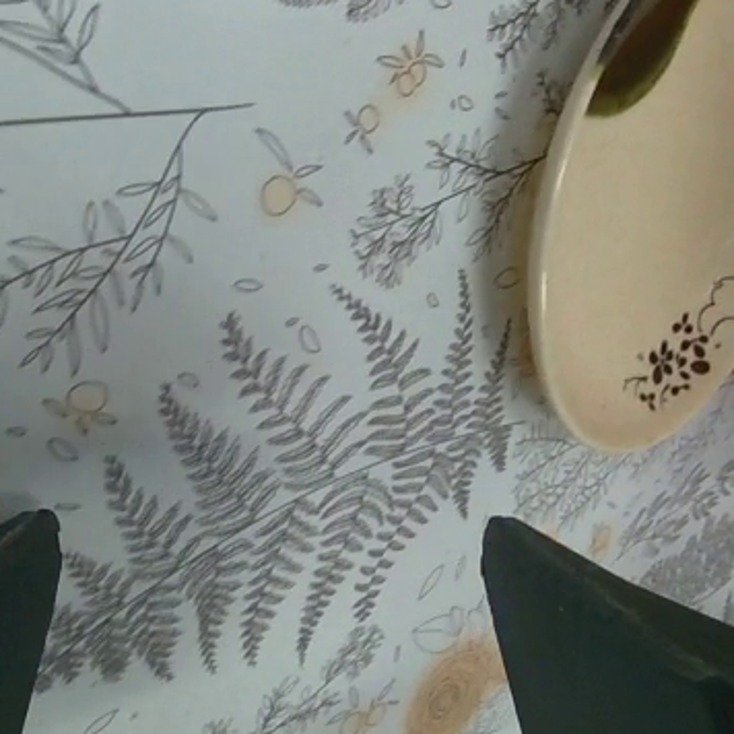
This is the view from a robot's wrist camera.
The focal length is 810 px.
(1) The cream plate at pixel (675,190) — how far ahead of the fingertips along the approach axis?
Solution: 14.3 cm
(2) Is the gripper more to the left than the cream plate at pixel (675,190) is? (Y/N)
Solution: Y
